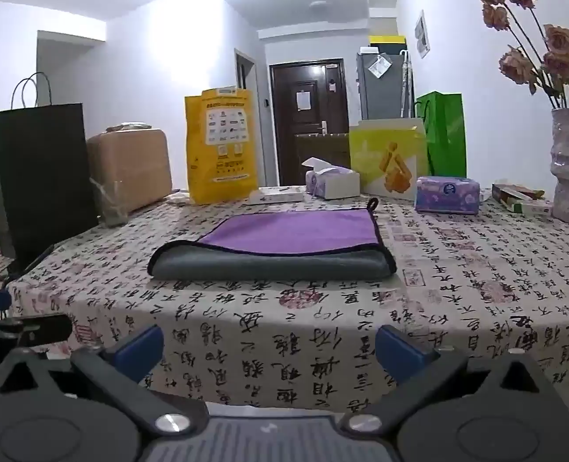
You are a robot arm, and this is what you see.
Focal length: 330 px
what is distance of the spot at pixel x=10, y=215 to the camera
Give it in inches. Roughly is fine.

20 in

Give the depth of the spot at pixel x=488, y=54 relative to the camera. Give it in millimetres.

1048 mm

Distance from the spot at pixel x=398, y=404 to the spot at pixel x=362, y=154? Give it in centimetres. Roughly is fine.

83 cm

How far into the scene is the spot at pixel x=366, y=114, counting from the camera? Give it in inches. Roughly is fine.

128 in

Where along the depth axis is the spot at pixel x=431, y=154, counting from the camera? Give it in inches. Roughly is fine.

30 in

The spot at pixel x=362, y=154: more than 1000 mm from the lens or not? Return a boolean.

False

